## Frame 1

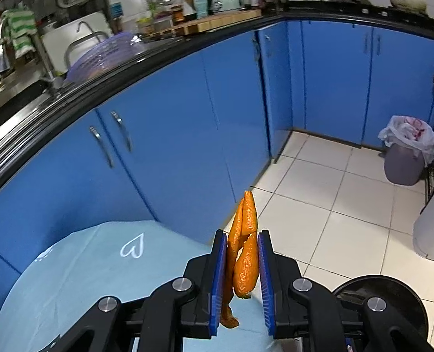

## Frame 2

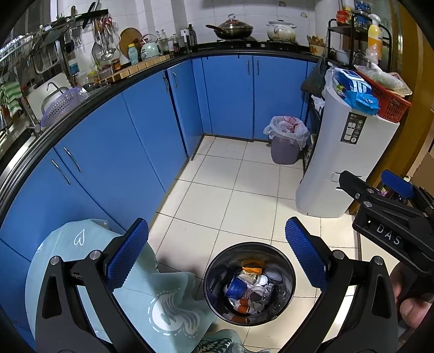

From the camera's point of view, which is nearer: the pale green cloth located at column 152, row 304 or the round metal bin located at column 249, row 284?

pale green cloth

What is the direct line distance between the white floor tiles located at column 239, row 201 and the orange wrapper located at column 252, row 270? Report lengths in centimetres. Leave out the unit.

55.4

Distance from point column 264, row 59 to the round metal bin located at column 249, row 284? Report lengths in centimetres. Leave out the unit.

121.2

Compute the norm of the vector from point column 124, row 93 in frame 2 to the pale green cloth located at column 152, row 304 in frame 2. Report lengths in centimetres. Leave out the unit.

73.5

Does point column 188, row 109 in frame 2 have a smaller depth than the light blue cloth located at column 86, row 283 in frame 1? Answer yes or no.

no

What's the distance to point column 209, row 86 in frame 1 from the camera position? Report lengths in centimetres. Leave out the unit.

74.1

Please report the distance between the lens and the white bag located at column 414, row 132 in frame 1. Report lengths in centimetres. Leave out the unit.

87.0

